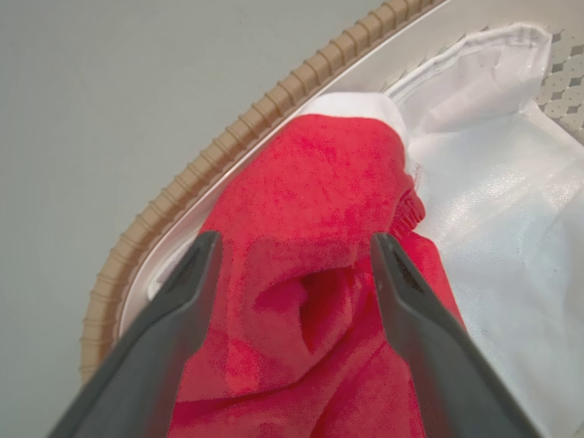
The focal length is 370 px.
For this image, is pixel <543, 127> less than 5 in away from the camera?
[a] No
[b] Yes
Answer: [a]
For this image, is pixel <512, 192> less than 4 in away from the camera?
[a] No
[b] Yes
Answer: [a]
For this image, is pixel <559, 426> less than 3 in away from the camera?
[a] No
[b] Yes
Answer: [a]
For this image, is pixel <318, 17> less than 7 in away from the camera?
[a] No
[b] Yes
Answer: [a]
